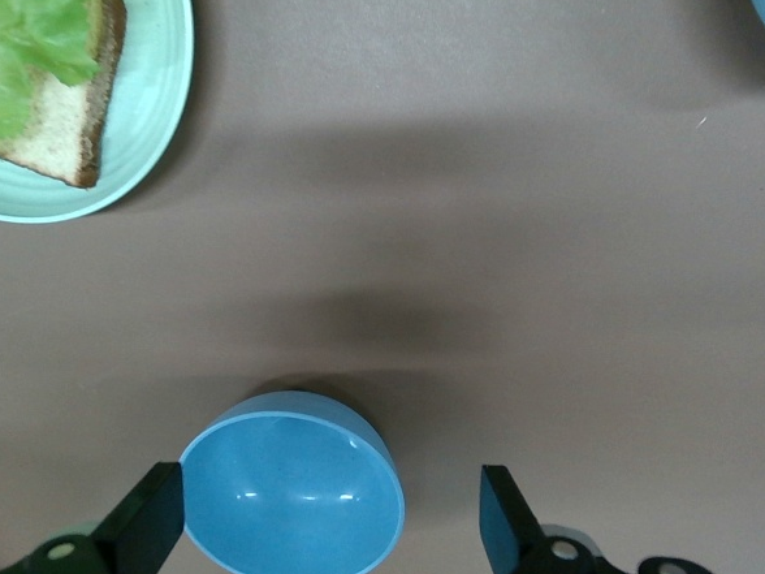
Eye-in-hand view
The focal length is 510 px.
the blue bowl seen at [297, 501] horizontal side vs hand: left
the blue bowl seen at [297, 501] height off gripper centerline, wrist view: down 99 mm
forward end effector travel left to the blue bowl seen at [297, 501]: 168 mm
